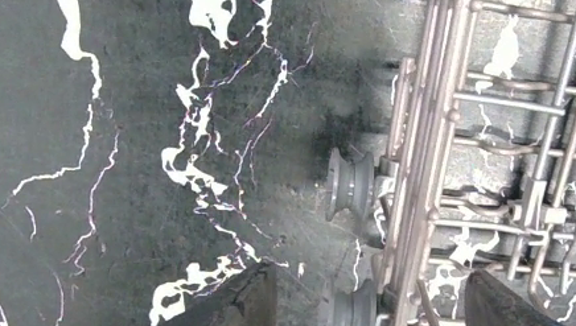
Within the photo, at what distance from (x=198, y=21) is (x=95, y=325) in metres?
0.155

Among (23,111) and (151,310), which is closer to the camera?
(23,111)

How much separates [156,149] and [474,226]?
147 mm

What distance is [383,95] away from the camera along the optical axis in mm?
249

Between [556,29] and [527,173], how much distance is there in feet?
0.215

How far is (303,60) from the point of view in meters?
0.247

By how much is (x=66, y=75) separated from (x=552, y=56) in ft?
0.675

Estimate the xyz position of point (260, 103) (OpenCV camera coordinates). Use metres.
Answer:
(-0.010, -0.025, 0.253)

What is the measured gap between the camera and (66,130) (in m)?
0.262

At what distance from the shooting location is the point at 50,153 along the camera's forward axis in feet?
0.870

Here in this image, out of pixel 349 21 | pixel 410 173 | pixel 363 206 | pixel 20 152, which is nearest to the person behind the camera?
pixel 410 173

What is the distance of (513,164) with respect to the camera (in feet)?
0.835

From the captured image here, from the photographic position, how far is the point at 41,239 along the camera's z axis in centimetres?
27.8

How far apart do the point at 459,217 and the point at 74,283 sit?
0.185 m

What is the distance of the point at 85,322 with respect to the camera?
0.952ft

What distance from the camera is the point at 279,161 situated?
0.854 feet

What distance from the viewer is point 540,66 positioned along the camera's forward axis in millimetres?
241

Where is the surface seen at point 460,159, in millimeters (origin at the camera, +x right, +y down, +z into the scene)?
(79, -2, 254)

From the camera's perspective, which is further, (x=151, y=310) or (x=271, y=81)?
(x=151, y=310)

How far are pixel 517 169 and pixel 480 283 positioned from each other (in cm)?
14.7

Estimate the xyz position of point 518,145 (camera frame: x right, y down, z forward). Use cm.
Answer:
(10.4, -0.8, 24.8)

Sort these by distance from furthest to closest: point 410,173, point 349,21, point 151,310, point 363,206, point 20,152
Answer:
point 151,310 > point 20,152 > point 349,21 > point 363,206 > point 410,173
